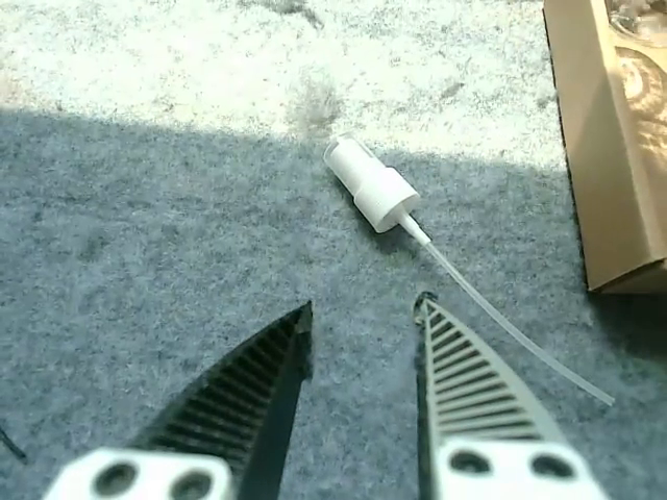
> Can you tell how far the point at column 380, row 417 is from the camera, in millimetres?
176 millimetres.
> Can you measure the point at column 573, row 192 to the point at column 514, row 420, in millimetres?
147 millimetres.
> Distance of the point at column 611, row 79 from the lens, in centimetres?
18.0 centimetres.
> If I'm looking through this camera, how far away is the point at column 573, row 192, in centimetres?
20.3 centimetres.
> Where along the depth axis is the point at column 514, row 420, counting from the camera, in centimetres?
8.7 centimetres.
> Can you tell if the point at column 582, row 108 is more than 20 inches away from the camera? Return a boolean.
False
